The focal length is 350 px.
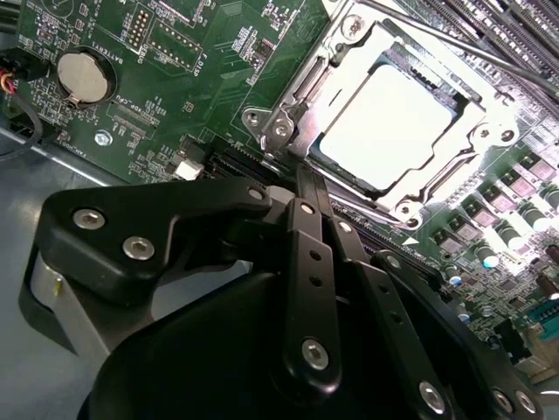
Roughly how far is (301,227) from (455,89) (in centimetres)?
8.6

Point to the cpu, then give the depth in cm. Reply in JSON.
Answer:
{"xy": [389, 127], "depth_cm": 14.1}

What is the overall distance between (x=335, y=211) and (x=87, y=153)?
0.122m

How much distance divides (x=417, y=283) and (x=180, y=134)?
0.377 feet

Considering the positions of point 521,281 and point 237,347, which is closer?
point 237,347

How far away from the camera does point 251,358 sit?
0.067 m

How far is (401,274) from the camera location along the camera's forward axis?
0.115m

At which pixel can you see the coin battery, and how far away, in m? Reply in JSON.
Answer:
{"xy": [85, 75], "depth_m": 0.138}

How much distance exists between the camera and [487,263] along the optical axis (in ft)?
0.576

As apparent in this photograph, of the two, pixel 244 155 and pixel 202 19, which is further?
pixel 244 155

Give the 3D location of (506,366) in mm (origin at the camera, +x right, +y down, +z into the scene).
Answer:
(61, 42, 91)

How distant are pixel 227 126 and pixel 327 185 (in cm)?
5.3

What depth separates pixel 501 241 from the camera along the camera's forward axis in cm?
17.7

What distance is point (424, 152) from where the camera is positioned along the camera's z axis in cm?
14.7

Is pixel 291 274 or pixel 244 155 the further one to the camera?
pixel 244 155

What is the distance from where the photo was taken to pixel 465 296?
0.200 metres

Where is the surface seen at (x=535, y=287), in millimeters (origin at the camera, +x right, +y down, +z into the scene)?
(146, 45, 194)

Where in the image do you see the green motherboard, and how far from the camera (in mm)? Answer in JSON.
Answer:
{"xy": [175, 52], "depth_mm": 137}

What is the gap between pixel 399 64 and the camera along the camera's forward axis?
0.130 meters

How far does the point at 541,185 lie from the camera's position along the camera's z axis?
0.523 ft
